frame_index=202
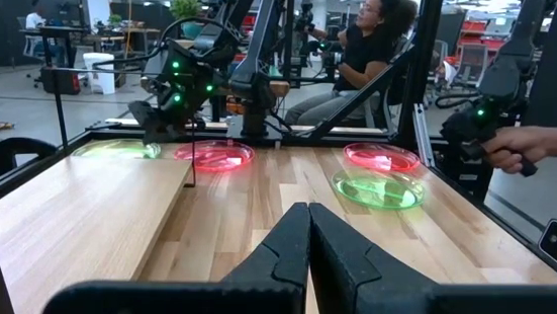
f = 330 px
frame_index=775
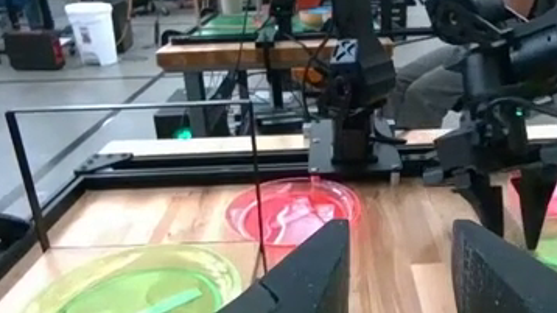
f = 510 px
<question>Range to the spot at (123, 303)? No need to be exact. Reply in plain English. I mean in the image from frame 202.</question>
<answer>I'd estimate 3 centimeters.</answer>
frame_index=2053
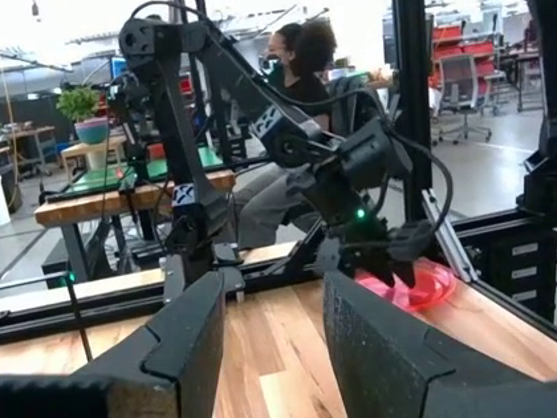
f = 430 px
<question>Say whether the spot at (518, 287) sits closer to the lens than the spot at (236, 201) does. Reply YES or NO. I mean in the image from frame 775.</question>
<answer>YES</answer>
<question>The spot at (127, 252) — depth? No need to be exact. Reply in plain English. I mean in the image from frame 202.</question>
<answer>Estimated at 32 centimeters.</answer>
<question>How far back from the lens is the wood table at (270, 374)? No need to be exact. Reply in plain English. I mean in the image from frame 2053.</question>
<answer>Depth: 49 centimeters.</answer>
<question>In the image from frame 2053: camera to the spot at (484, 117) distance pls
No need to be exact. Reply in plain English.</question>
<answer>Maybe 570 centimeters.</answer>
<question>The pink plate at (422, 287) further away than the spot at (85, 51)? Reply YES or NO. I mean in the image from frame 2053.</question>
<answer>NO</answer>
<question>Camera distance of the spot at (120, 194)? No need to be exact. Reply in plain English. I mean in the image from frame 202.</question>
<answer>It's 41 centimeters away.</answer>
